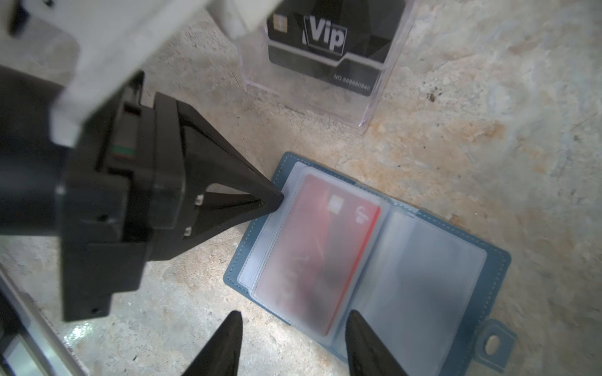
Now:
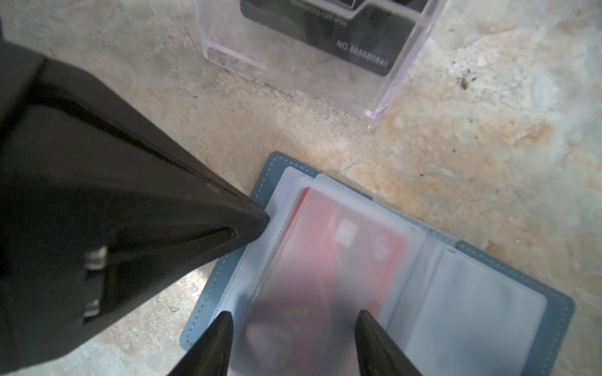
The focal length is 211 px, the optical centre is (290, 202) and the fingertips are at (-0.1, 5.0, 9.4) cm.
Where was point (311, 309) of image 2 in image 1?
[311, 256]
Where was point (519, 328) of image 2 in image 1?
[464, 274]
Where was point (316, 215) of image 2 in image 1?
[314, 192]
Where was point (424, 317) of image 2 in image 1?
[390, 263]
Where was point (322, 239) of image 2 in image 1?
[318, 208]
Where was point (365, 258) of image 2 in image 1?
[349, 222]
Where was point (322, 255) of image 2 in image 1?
[319, 219]
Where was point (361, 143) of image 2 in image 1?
[353, 144]
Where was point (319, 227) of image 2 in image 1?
[316, 200]
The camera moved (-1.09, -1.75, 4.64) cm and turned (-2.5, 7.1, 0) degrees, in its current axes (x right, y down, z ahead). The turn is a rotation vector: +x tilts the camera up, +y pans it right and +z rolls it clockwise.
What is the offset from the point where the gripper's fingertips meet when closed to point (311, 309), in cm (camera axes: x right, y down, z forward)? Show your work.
Same point in image 1: (311, 256)
Lens distortion: small
With the camera's turn undone = (311, 256) rotated by (2.5, -7.1, 0) degrees = (285, 246)
Shift in y = 246 − 309 = -63 px
Pixels from centre = 246 − 202 = 44 px
Depth = (focal length × move down − pixels from centre × move ahead) ÷ shift = (211 × (-1.75) − 44 × 4.64) ÷ (-63) = (-369.25 − 204.16) ÷ (-63) = -573.41 ÷ (-63) = 9.1 cm
Right of the camera ≈ 0.9 cm
Down from the camera ≈ 4.3 cm
From the fingertips = (right, down, depth) − fingertips = (0.9, 4.3, 9.1) − (-0.1, 5.0, 9.4) = (1.0, -0.7, -0.3) cm
Between the fingers? yes
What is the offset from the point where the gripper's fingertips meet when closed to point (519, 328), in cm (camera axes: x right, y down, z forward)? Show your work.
Same point in image 1: (464, 274)
Lens distortion: small
With the camera's turn undone = (464, 274) rotated by (2.5, -7.1, 0) degrees = (422, 258)
Shift in x = 422 − 519 = -97 px
Pixels from centre = 422 − 290 = 132 px
Depth = (focal length × move right − pixels from centre × move ahead) ÷ shift = (211 × (-1.09) − 132 × 4.64) ÷ (-97) = (-229.99 − 612.48) ÷ (-97) = -842.47 ÷ (-97) = 8.7 cm
Right of the camera ≈ 9.5 cm
Down from the camera ≈ 4.8 cm
From the fingertips = (right, down, depth) − fingertips = (9.5, 4.8, 8.7) − (-0.1, 5.0, 9.4) = (9.6, -0.2, -0.7) cm
Between the fingers? no
